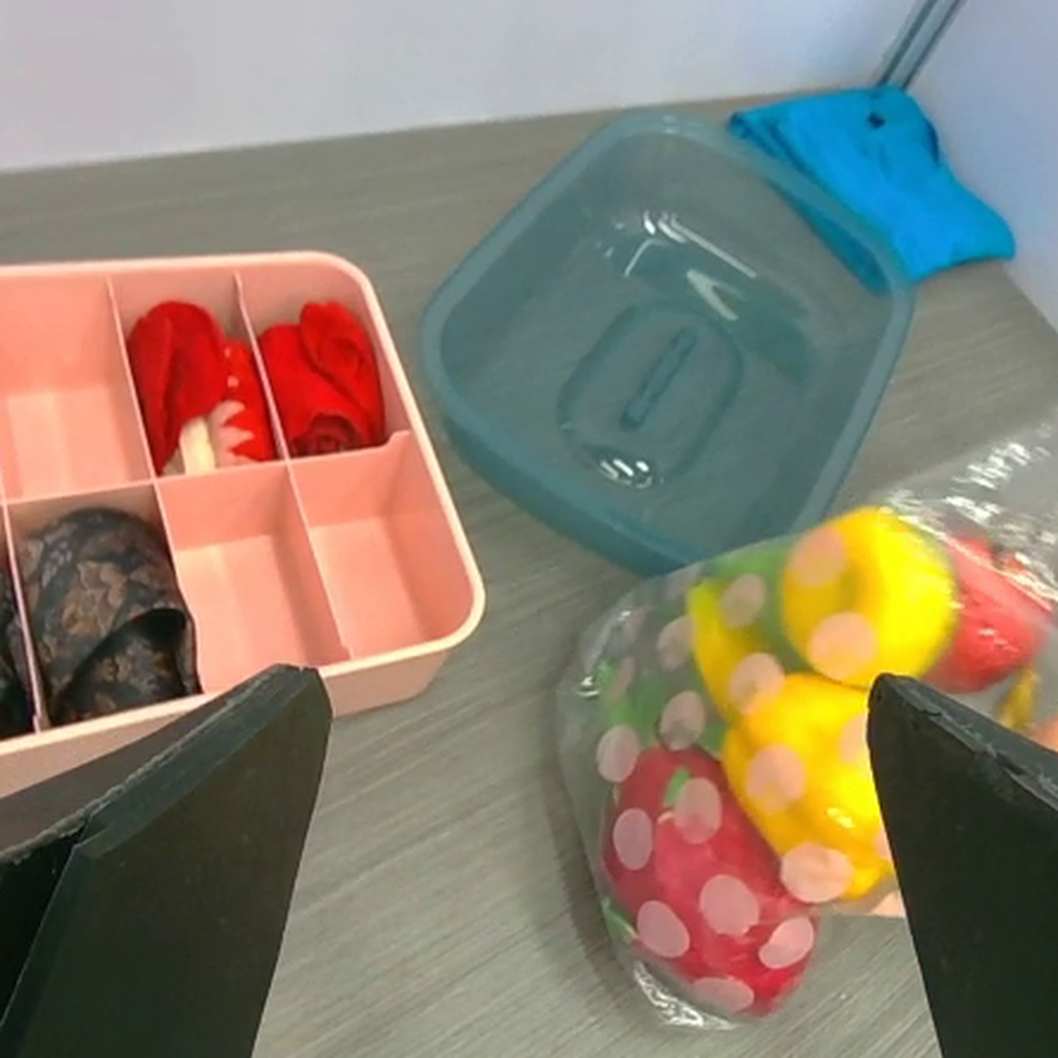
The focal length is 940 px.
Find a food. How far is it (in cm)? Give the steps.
Position in the image: (704, 909)
Edges: (625, 779), (769, 1012)
Apparent span = √((769 − 625)² + (1012 − 779)²) = 274 px
Actual span ≈ 11.6 cm
Depth = focal length × actual span ÷ apparent span = 940 × 11.6 ÷ 274 = 39.8 cm
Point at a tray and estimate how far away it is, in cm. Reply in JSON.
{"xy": [34, 374], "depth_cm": 47.1}
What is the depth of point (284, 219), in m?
0.603
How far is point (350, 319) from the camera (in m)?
0.486
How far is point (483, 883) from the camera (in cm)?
44.2
